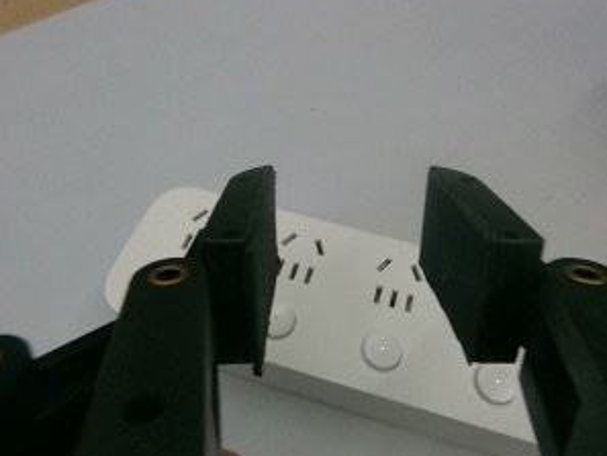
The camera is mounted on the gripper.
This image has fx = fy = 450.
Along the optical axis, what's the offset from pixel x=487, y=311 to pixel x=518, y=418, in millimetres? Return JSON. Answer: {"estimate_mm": 70}
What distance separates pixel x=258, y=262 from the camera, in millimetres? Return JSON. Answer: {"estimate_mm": 88}
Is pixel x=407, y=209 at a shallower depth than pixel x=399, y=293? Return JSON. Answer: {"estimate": false}
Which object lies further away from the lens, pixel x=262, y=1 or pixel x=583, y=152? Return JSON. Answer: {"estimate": "pixel x=262, y=1"}
